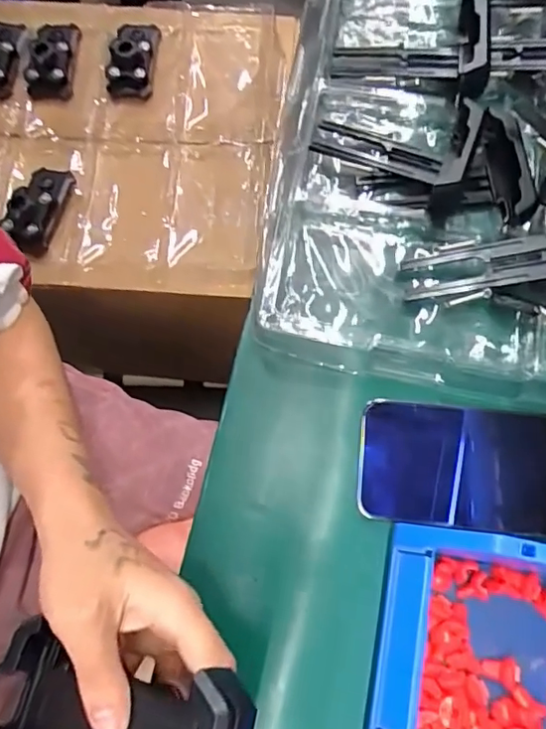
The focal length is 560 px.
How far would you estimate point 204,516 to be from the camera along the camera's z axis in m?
0.37

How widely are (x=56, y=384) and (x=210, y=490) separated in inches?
5.02

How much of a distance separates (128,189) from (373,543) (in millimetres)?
480

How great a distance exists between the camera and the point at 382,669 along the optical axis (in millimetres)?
304

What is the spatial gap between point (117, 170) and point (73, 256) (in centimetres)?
12.7

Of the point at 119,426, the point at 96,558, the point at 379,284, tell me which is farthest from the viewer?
the point at 119,426

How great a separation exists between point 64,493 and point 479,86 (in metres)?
0.40

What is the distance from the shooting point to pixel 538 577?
33.5 cm

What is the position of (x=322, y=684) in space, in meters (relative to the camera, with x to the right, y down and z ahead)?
(0.030, 0.199, 0.347)

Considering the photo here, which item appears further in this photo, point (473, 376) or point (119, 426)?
point (119, 426)

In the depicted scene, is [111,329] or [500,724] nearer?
[500,724]

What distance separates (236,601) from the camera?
351mm

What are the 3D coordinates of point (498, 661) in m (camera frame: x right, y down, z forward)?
(0.129, 0.170, 0.320)

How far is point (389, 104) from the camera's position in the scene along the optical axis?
43.8 cm

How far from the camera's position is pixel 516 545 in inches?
10.81

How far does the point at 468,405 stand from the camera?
37.4cm

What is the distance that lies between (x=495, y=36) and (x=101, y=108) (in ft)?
1.51

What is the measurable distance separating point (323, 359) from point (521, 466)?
0.479ft

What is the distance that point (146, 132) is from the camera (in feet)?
2.20

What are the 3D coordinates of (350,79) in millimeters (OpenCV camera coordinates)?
(63, -231, 455)

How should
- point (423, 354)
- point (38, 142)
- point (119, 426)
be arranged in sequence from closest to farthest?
point (423, 354), point (119, 426), point (38, 142)

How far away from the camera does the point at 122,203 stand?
638 mm
